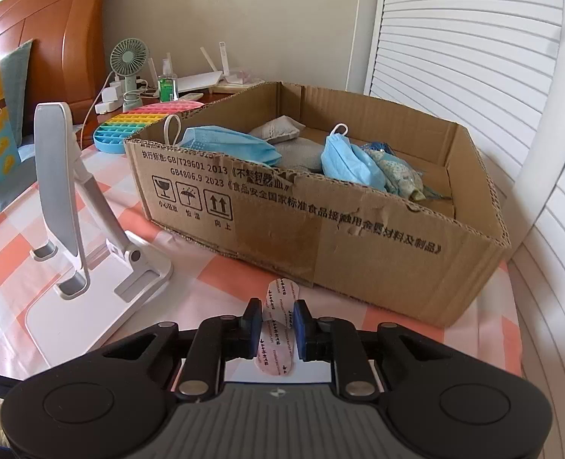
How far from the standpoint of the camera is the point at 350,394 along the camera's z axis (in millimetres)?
52

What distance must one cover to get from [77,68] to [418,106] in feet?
3.02

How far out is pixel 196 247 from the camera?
0.20 meters

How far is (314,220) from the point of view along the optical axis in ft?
0.48

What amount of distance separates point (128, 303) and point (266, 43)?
892mm

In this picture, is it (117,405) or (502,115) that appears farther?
(502,115)

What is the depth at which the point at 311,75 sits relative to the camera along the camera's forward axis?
33.32 inches

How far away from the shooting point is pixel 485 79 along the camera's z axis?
292 millimetres

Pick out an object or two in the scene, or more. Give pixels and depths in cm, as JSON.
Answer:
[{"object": "cardboard box", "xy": [325, 224], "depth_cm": 14.5}, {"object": "small fan", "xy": [128, 72], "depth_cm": 55.0}, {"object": "pink adhesive bandage strip", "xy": [278, 322], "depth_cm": 13.6}]

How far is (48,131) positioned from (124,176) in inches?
8.05

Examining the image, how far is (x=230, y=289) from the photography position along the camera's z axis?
18.0 centimetres

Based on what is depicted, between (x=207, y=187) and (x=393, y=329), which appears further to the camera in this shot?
(x=207, y=187)

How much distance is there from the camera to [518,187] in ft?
0.73

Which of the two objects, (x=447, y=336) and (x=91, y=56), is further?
(x=91, y=56)

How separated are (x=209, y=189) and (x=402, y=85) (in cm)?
62.6

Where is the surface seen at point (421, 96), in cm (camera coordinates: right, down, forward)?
(29.3, -28.3, 49.6)

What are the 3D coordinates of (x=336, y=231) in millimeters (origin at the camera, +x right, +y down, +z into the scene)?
(28, 1, 145)

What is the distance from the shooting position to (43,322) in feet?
0.44
